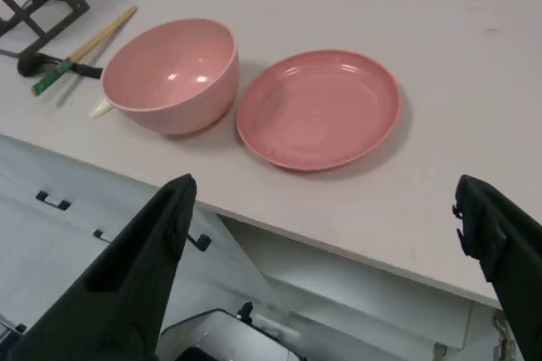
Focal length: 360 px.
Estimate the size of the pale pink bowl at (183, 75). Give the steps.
Actual size ~ 14.0 cm
Endpoints: (109, 100), (237, 58)
Size in the image = sqrt((237 - 109)**2 + (100 - 58)**2) = 135 px
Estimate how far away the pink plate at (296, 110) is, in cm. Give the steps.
Actual size ~ 16.8 cm
Endpoints: (238, 110), (399, 110)
Size in the image = 399 - 238 = 161 px
Distance from the camera = focal length * actual size / size in the image = 360 * 16.8 / 161 = 37.6 cm
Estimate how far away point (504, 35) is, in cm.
39.7
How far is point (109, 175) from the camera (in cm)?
40.5
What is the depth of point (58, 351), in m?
0.06
